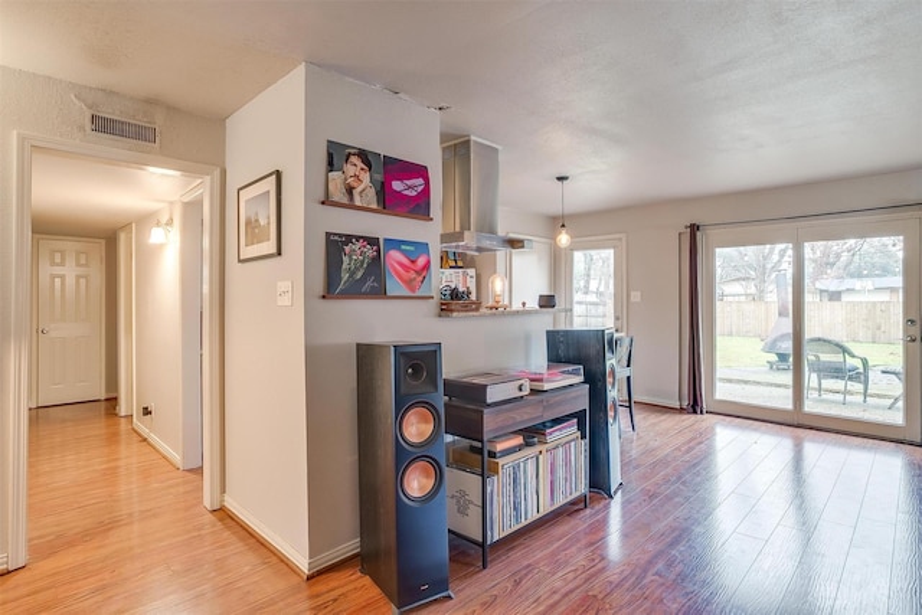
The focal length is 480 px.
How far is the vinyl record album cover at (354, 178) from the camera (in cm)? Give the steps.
Endpoints: (355, 147), (355, 206)
True size ≈ 29.9 cm
Size in pixels = 206 - 147 = 59 px
Depth = focal length · true size / size in pixels = 480 · 29.9 / 59 = 243.3 cm
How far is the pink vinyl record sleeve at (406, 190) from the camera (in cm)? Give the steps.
Endpoints: (406, 160), (406, 215)
True size ≈ 29.9 cm
Size in pixels = 215 - 160 = 55 px
Depth = focal length · true size / size in pixels = 480 · 29.9 / 55 = 260.9 cm
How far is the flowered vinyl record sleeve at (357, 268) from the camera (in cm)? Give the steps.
Endpoints: (354, 234), (354, 297)
True size ≈ 31.5 cm
Size in pixels = 297 - 234 = 63 px
Depth = focal length · true size / size in pixels = 480 · 31.5 / 63 = 240.0 cm
